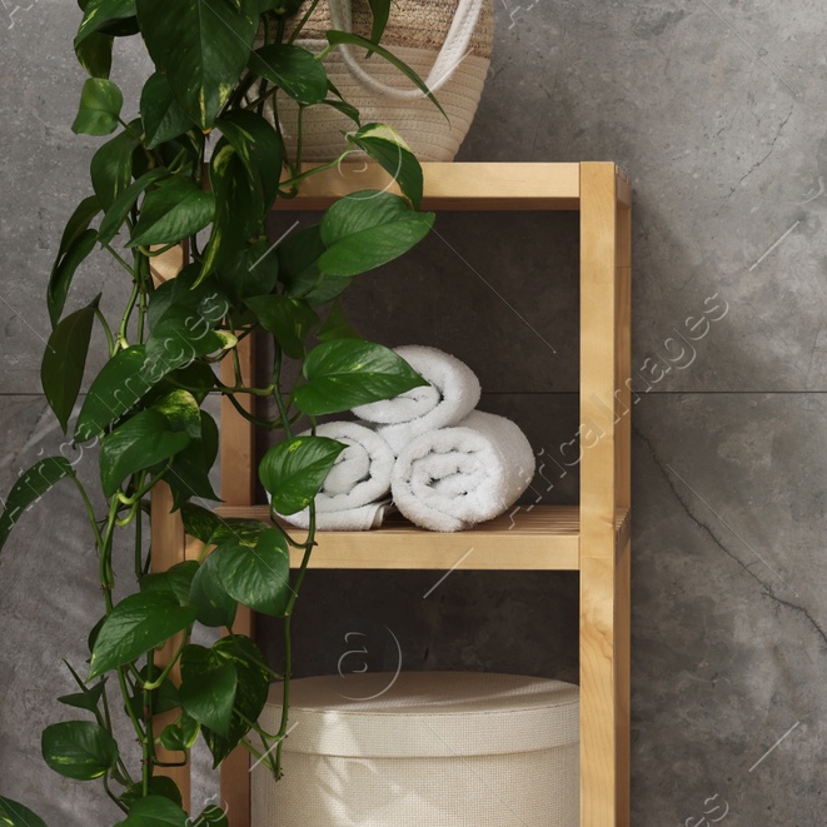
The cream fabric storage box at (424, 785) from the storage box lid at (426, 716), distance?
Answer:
0.05 m
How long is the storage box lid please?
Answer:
0.25 m
